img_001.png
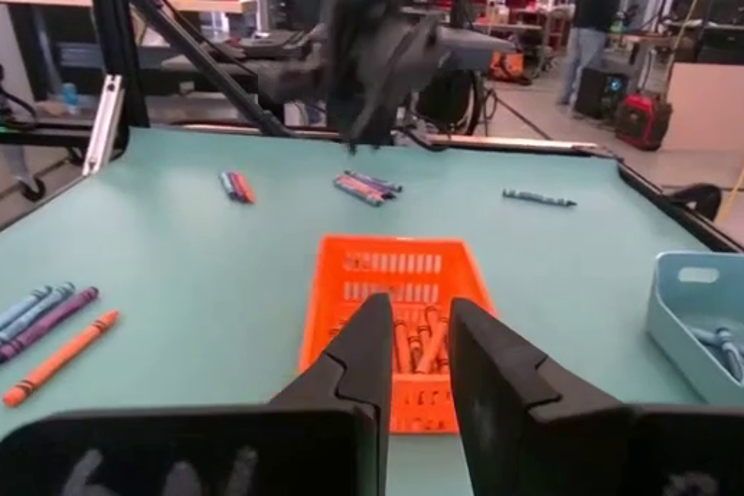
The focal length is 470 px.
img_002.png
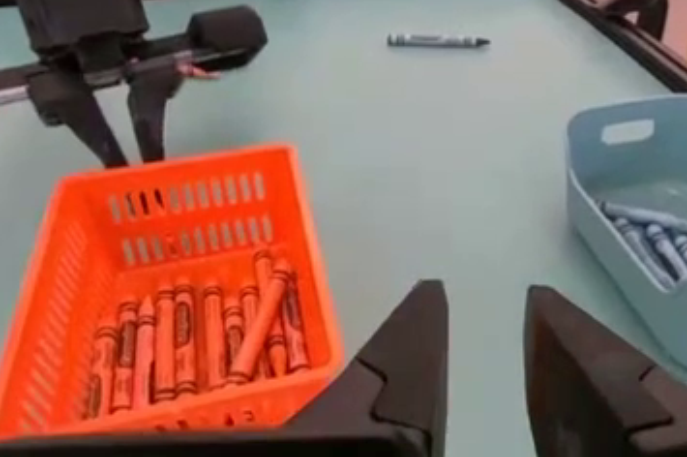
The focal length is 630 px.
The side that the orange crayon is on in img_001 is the left.
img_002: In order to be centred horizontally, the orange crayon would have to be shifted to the right.
